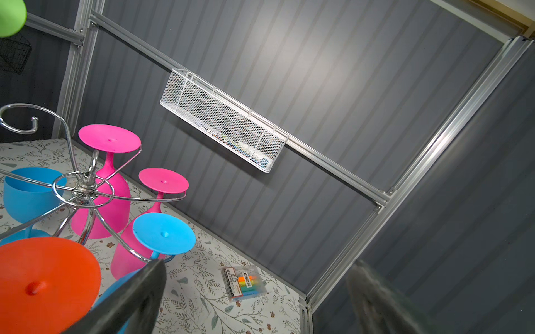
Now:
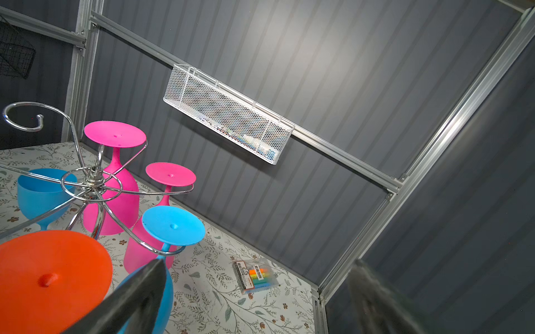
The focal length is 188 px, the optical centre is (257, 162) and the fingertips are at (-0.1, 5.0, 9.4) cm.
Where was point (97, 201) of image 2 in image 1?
[88, 207]
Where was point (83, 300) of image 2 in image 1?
[71, 308]
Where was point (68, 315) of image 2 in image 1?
[56, 323]
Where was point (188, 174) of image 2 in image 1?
[181, 180]
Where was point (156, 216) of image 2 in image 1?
[147, 224]
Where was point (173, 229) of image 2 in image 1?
[164, 237]
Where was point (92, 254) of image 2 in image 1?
[82, 262]
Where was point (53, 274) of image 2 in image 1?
[41, 282]
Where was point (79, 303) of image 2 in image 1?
[67, 311]
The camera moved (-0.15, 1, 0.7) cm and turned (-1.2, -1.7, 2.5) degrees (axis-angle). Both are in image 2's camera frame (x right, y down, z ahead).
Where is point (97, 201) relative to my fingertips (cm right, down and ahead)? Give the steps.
Match in image 1: (88, 207)
Lens distortion: small
Corrected for the turn = (88, 207) rotated by (1.2, 1.7, -2.5) degrees = (101, 209)
Parallax in y = 209 - 201 = 8 px, too small to triangulate
Depth by eye ≈ 21.4 cm
Right of the camera ≈ -18.2 cm
Down from the camera ≈ 4.2 cm
Offset = (right, down, depth) - fingertips = (-18.2, 4.2, 21.4) - (-0.1, 5.0, 9.4) = (-18.1, -0.8, 12.0) cm
Between the fingers? no
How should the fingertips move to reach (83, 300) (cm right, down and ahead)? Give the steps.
Match in image 1: (71, 308)
Lens distortion: small
Corrected for the turn = (71, 308) rotated by (1.2, 1.7, -2.5) degrees = (91, 305)
Parallax in x = 91 - 83 = 8 px, too small to triangulate
Depth by eye ≈ 13.8 cm
Right of the camera ≈ -12.8 cm
Down from the camera ≈ 9.5 cm
Offset = (right, down, depth) - fingertips = (-12.8, 9.5, 13.8) - (-0.1, 5.0, 9.4) = (-12.7, 4.5, 4.4) cm
Between the fingers? no
